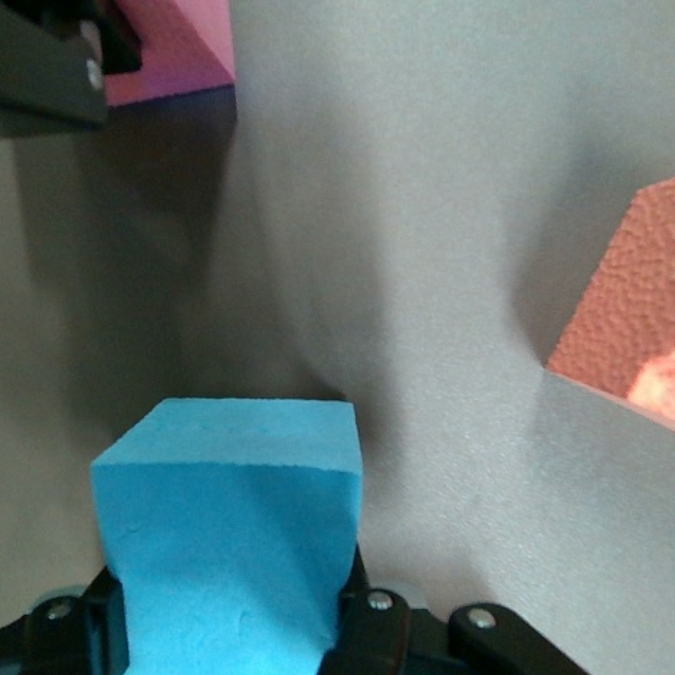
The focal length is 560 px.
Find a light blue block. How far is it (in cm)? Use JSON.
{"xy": [228, 500], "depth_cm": 11.5}
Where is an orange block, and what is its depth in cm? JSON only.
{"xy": [646, 338], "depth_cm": 12.2}
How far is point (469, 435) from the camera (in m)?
0.175
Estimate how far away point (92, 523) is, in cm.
19.1
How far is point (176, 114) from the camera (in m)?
0.175
